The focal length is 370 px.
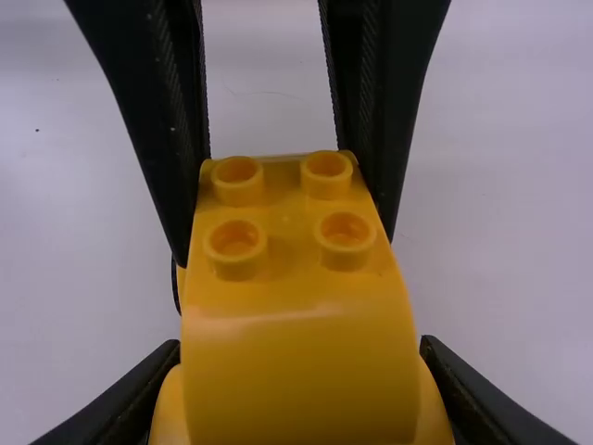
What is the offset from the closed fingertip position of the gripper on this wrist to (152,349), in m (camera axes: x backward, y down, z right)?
(-0.013, 0.002, -0.044)

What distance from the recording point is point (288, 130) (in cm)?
18.5

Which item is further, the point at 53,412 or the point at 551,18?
the point at 551,18

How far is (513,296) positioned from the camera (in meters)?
0.122

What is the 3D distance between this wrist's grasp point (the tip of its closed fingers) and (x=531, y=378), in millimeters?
68

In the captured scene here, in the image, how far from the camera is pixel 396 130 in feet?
0.206

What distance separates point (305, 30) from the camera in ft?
0.904

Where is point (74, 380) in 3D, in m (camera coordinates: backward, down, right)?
(-0.102, 0.044, -0.063)

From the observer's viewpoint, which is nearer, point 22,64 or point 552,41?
point 22,64

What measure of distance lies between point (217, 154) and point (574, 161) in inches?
6.68

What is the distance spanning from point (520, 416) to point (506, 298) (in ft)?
0.240

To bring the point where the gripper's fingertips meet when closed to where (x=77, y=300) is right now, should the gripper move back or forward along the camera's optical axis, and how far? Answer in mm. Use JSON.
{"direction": "forward", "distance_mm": 24}

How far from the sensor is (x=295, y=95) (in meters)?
0.209

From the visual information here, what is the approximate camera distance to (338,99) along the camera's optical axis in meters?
0.090

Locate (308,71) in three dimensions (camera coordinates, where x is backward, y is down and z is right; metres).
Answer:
(-0.229, -0.098, 0.007)

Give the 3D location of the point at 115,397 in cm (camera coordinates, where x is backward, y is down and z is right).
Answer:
(-6.5, 3.1, -3.3)

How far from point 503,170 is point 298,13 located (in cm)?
22.3

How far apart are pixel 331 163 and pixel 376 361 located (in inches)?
1.52

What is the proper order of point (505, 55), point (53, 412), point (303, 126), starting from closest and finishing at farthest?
point (53, 412) → point (303, 126) → point (505, 55)

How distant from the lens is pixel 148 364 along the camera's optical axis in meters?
0.077

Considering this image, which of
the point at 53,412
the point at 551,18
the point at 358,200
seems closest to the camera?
the point at 358,200

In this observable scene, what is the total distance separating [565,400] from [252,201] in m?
0.103

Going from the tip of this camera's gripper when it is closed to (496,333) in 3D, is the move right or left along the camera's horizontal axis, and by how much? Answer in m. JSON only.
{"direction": "right", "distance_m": 0.061}

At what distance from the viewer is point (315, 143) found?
0.584ft

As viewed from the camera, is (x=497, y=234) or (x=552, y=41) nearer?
(x=497, y=234)

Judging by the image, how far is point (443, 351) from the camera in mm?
76

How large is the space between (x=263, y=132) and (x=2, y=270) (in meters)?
0.122
